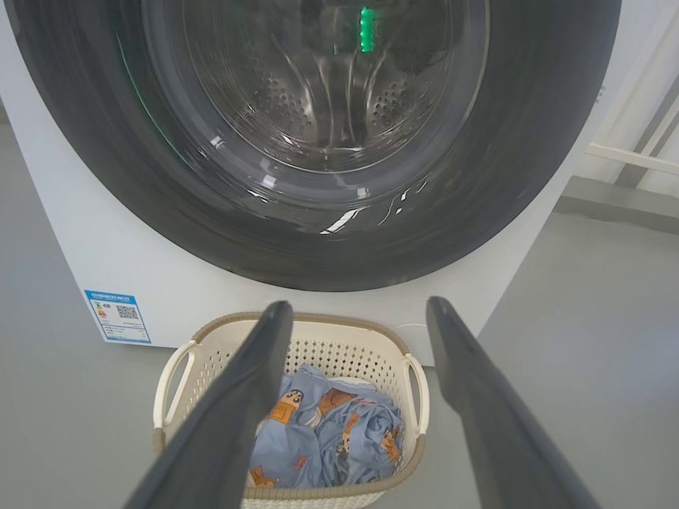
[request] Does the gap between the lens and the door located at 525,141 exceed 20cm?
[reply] Yes.
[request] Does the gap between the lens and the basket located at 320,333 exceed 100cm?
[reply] No.
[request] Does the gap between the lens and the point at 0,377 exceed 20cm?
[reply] Yes.
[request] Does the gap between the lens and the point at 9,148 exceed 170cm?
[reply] No.
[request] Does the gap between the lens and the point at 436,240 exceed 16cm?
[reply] Yes.
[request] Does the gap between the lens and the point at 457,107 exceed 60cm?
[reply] No.
